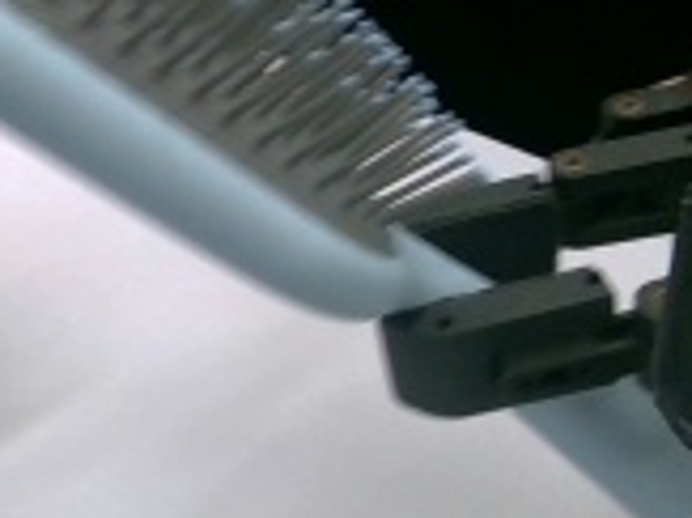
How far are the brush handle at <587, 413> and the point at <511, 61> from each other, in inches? 47.6 in
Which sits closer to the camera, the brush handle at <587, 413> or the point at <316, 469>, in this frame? the brush handle at <587, 413>
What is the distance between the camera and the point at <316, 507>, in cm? 29.5 cm
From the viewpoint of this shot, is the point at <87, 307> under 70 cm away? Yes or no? yes
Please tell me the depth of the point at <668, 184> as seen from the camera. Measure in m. 0.203 m
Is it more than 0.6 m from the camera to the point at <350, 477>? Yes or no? no
